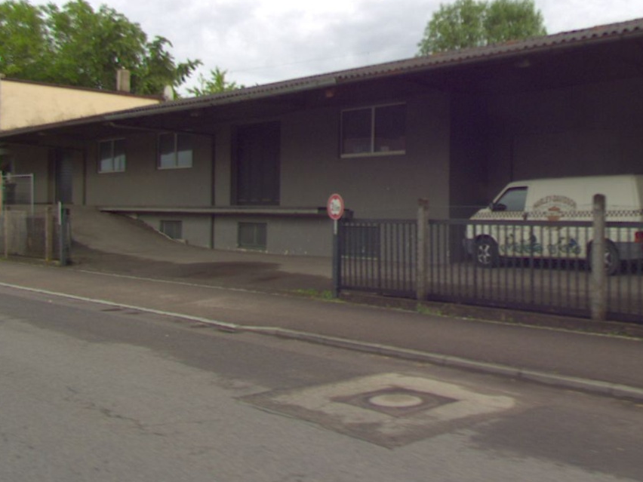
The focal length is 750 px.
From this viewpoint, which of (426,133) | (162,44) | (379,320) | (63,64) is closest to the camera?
(379,320)

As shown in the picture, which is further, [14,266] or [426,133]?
[14,266]

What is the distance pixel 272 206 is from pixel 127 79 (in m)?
25.8

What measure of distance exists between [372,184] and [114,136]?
37.2 ft

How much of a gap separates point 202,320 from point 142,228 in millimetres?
17723

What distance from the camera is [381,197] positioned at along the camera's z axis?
19.2 metres

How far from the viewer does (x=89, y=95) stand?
44038mm

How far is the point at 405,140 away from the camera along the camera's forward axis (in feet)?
60.6

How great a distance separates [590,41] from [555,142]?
21.7ft

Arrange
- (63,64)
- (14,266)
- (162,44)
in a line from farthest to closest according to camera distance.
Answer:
(63,64)
(162,44)
(14,266)

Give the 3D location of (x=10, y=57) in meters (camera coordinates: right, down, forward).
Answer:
(-18.79, -10.96, 48.80)

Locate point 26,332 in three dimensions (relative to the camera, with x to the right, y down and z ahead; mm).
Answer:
(-4044, 1215, 11286)

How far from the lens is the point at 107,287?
58.2 feet

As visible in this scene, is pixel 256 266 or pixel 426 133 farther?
pixel 256 266

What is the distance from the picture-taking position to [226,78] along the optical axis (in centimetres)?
4604

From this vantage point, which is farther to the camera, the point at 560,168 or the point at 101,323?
the point at 560,168

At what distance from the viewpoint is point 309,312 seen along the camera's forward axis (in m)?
12.2

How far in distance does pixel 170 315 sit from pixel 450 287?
4.77 meters

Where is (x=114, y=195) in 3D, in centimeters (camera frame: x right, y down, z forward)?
(-803, -178, 3114)

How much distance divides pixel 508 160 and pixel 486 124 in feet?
3.57

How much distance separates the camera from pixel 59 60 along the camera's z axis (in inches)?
2097

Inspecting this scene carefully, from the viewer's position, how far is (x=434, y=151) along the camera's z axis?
1770 centimetres

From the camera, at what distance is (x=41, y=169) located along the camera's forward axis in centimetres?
3685
